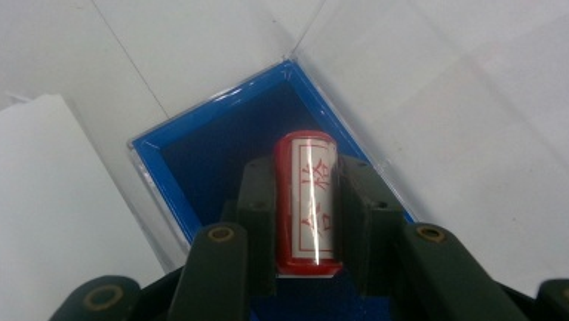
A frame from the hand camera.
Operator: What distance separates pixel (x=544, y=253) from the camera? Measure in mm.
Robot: 156mm
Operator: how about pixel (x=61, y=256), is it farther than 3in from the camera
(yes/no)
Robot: yes
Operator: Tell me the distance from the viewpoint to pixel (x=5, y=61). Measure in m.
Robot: 0.156m
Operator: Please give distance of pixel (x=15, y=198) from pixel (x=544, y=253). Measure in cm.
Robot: 24.2cm
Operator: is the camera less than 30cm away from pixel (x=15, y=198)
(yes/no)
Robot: yes
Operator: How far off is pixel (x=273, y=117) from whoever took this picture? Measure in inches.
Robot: 5.7in
